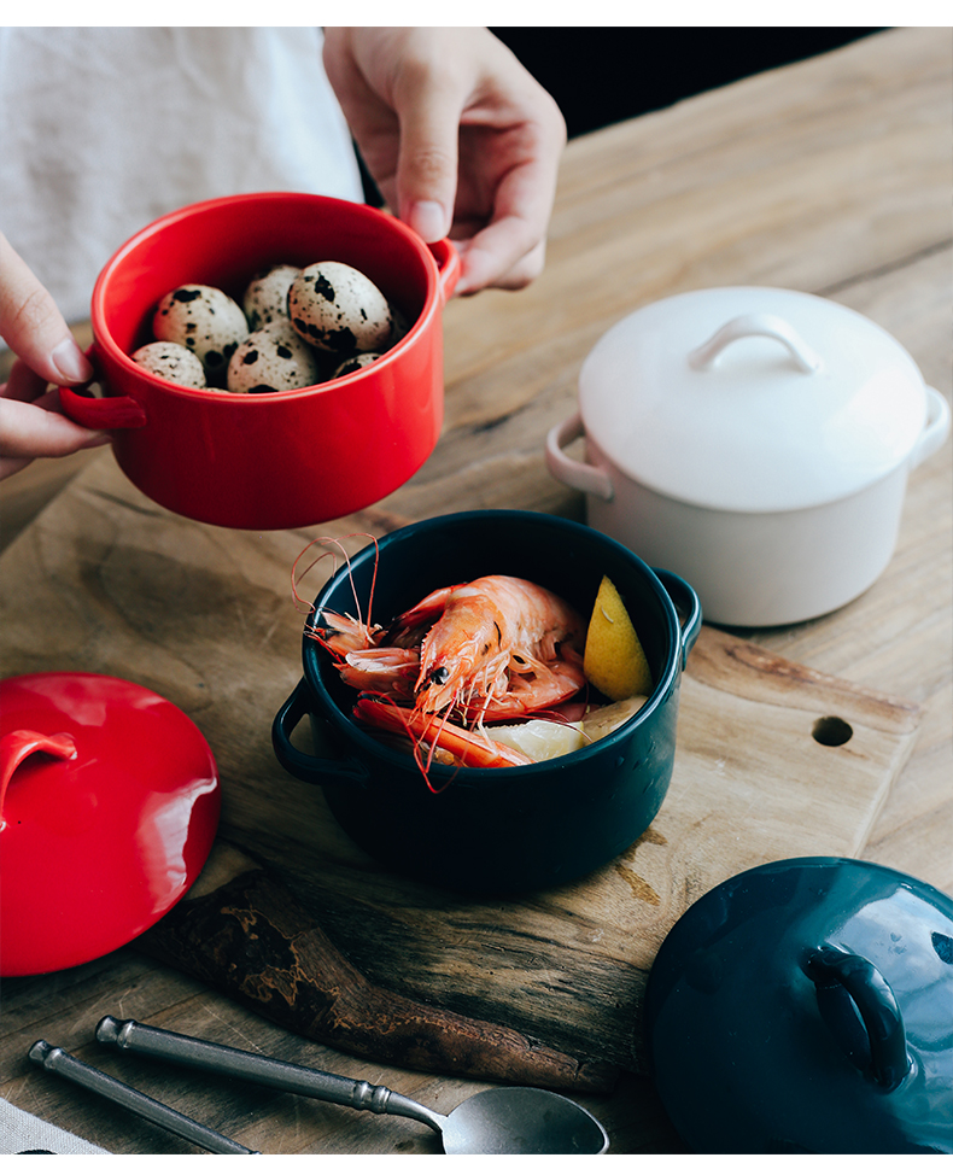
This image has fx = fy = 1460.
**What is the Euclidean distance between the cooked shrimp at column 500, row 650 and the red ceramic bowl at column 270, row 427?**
Around 9.6 cm

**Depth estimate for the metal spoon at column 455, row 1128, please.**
Around 39.8 cm

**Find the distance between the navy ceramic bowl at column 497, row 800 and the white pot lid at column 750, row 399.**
Around 16.4 cm

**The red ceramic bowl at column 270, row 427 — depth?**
Around 42.8 cm

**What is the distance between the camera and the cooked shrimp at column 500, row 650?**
Around 44.4 cm

